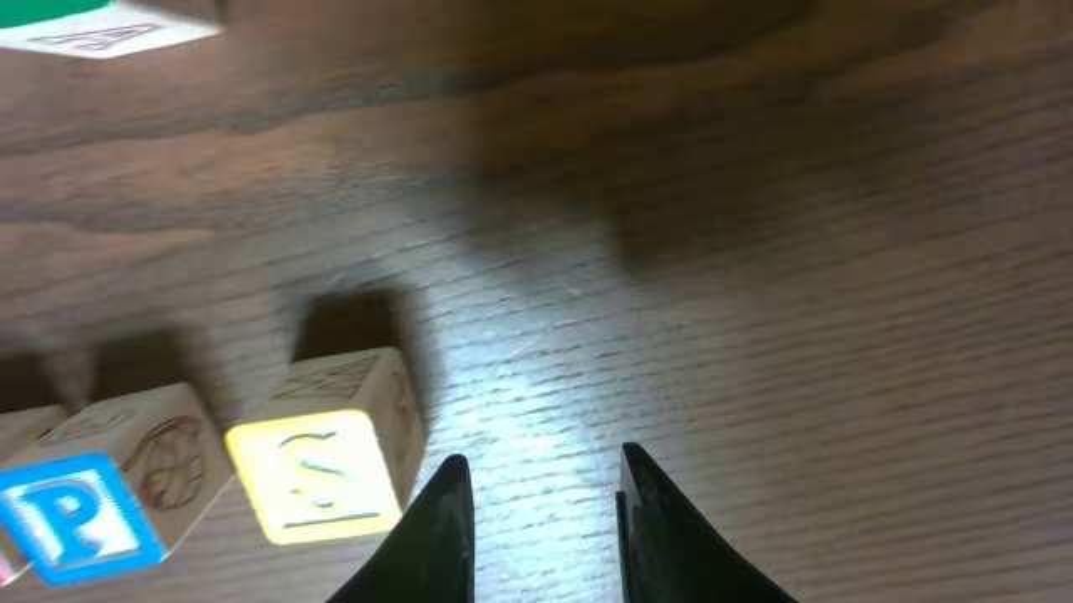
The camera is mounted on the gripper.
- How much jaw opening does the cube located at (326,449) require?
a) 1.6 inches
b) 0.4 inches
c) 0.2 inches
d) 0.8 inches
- a
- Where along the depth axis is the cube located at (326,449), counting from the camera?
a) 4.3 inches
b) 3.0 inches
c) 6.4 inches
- a
